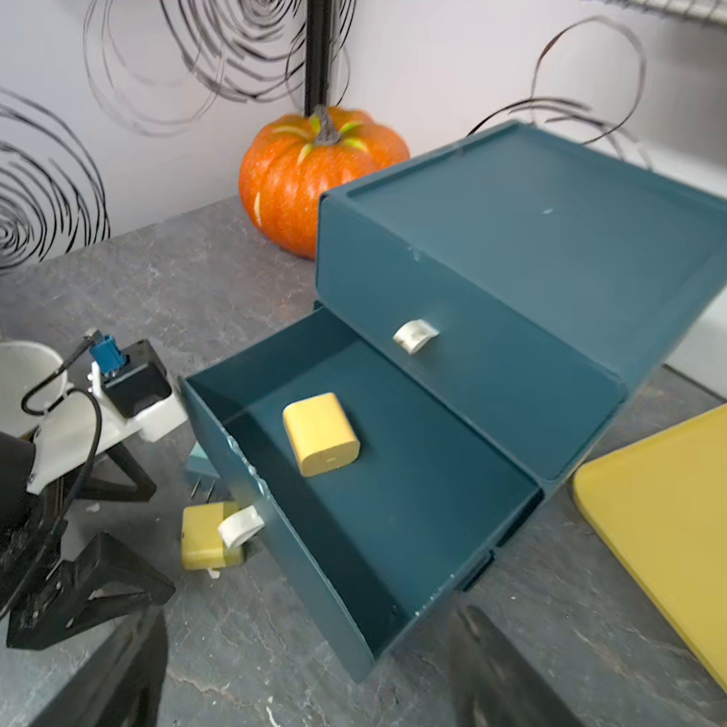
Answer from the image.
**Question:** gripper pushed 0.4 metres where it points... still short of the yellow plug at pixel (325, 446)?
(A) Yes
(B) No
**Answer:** B

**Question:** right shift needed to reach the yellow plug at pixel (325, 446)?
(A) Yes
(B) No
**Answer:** A

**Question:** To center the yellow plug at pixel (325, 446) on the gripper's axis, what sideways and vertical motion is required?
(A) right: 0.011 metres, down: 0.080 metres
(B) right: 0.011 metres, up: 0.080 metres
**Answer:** A

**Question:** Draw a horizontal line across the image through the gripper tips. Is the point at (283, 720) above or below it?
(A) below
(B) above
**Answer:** A

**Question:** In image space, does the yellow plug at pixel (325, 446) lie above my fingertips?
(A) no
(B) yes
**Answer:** B

